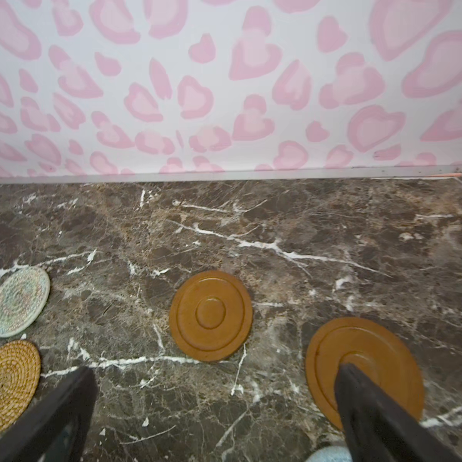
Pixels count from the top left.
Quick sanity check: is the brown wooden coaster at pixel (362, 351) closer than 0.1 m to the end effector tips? No
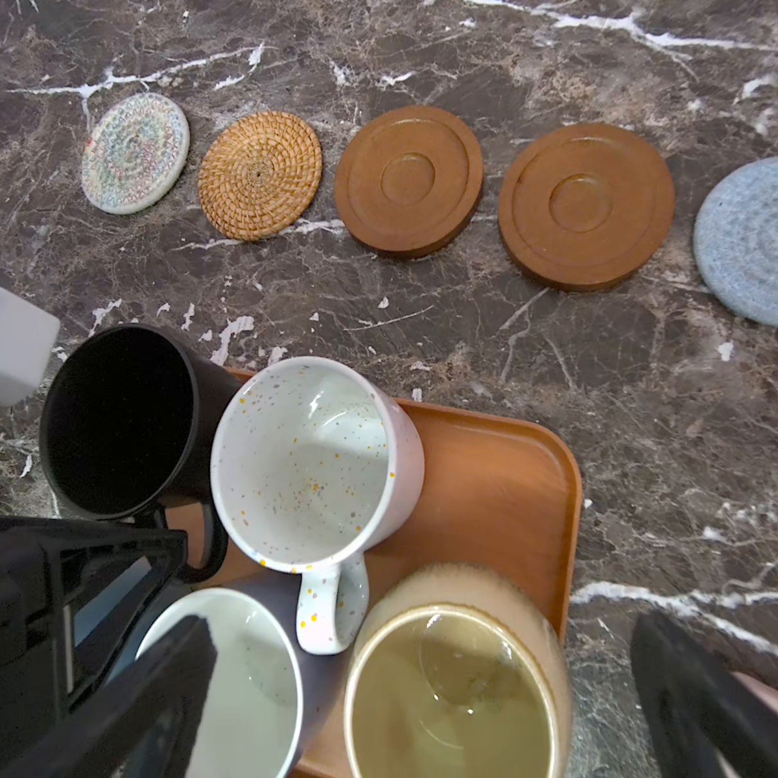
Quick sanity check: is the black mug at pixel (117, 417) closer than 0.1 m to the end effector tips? No
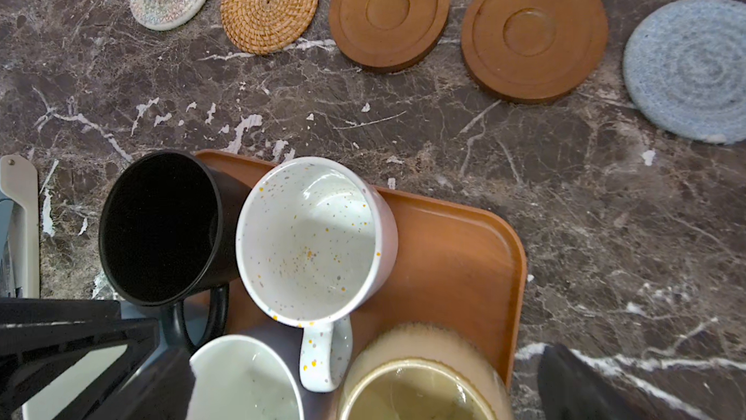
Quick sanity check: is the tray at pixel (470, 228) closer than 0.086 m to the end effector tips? No
